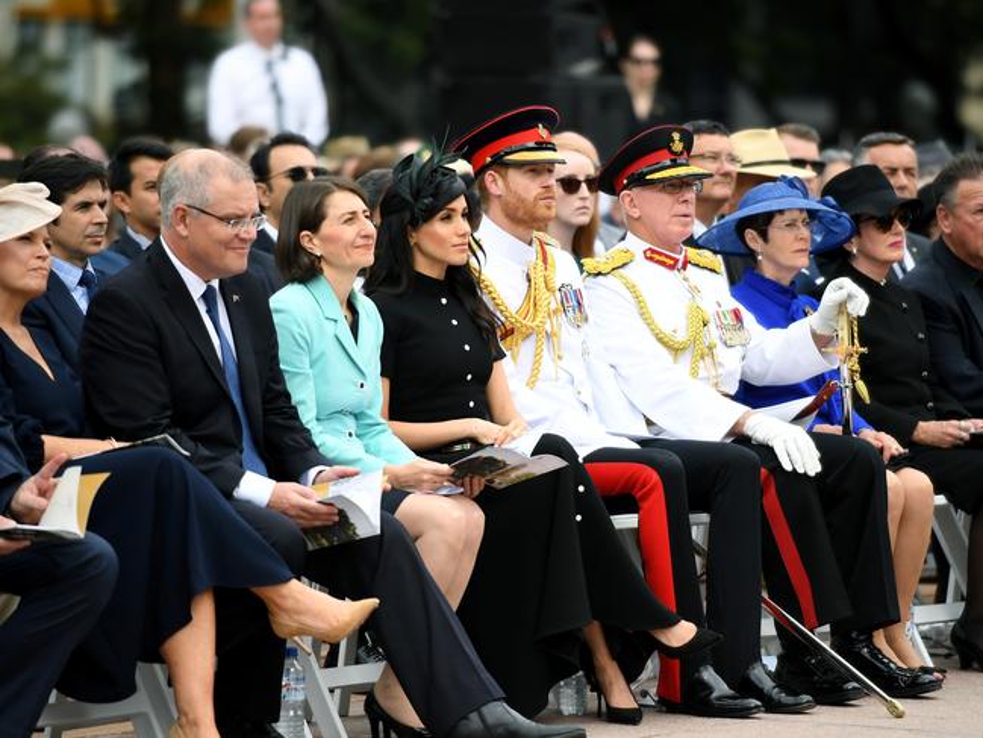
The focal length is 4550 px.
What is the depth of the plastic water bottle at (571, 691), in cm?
1551.6
